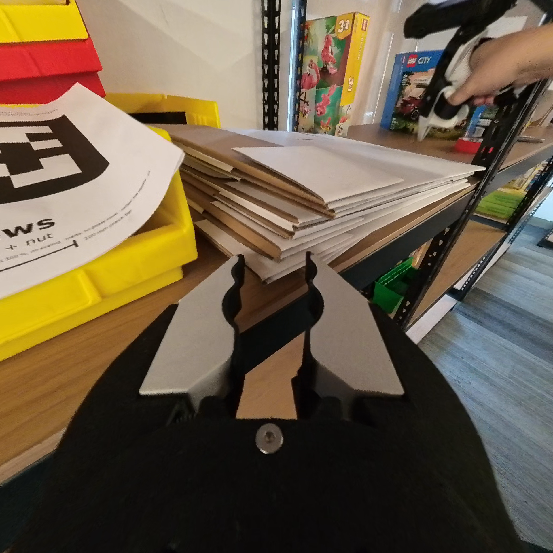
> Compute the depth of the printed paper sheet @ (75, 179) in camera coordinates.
15.8 centimeters.
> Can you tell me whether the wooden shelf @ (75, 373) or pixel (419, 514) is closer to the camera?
Pixel (419, 514).
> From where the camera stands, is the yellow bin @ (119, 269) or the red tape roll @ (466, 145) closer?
The yellow bin.
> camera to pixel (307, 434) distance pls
5.1 centimeters.
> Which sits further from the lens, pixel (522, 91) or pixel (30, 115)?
Pixel (522, 91).
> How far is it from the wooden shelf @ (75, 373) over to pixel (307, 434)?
13.9 centimeters.
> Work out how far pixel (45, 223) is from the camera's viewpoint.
12.9 centimeters.
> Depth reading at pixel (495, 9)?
28.2 centimeters.
